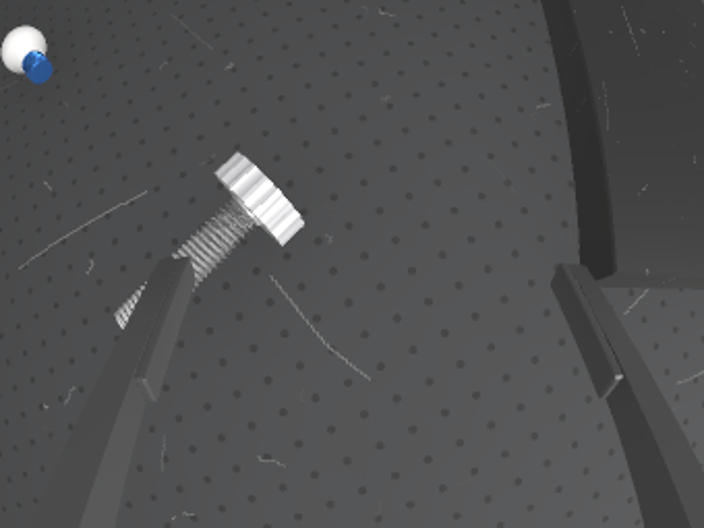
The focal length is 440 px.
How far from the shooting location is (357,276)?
0.133 m

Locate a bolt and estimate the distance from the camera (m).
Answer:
(235, 222), 0.119 m

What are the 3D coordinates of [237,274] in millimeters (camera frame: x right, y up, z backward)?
(-36, -3, -134)

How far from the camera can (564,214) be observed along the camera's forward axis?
0.444ft

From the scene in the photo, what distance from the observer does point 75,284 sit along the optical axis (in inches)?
5.32

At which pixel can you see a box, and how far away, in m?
(655, 133), 0.117 m

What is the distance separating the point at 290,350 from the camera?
129 millimetres

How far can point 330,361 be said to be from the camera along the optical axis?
0.421 feet

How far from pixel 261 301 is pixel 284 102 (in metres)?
0.070

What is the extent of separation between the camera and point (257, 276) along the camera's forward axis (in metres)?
0.134

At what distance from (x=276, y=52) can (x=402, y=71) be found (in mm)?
48

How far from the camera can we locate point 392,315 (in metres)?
0.131

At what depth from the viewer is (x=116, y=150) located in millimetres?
145

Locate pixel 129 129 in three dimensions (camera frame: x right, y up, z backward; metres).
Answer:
(-0.084, 0.050, -0.147)

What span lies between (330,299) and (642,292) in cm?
10.6
